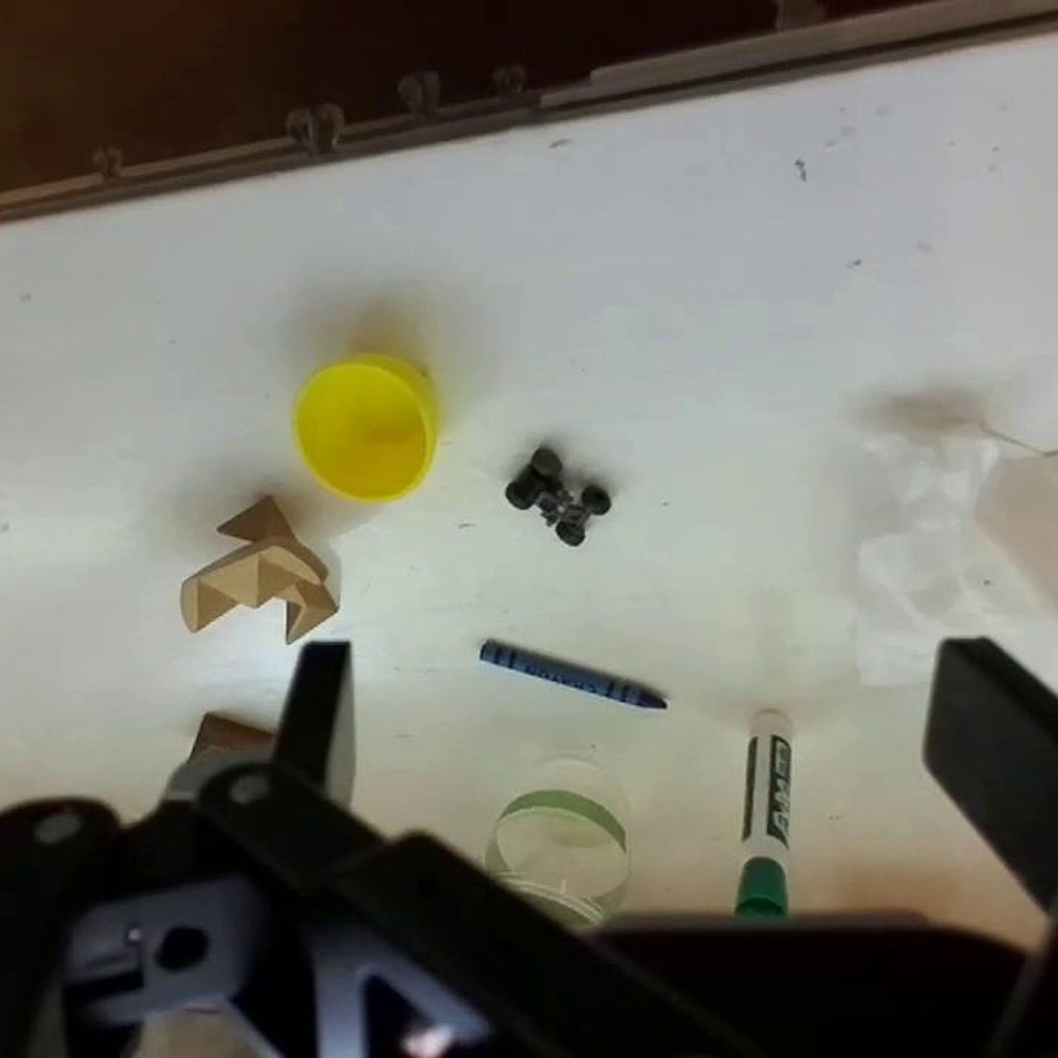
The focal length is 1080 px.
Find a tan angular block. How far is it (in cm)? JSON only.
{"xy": [256, 578], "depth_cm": 46.5}
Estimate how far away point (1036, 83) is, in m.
0.35
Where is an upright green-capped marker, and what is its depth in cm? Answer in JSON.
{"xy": [766, 800], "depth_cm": 42.4}
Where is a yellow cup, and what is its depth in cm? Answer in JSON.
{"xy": [365, 426], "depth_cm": 43.7}
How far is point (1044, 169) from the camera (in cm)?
35.6
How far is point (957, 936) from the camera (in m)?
0.10
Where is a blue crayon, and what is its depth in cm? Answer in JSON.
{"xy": [572, 673], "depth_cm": 49.4}
